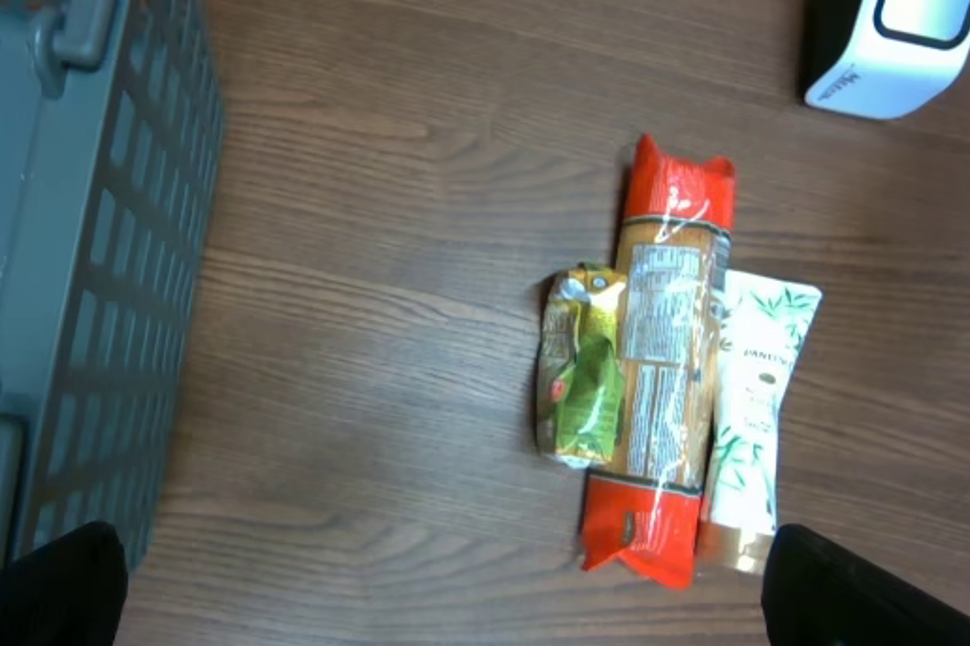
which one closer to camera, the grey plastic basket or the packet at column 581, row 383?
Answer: The grey plastic basket.
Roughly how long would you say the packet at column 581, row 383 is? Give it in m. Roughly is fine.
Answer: Approximately 0.13 meters.
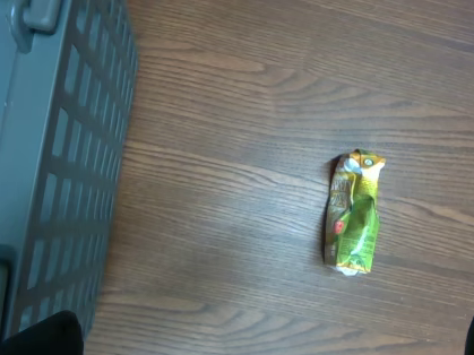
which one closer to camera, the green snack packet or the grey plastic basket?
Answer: The grey plastic basket.
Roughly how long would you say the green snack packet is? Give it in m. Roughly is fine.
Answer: Approximately 0.14 meters.
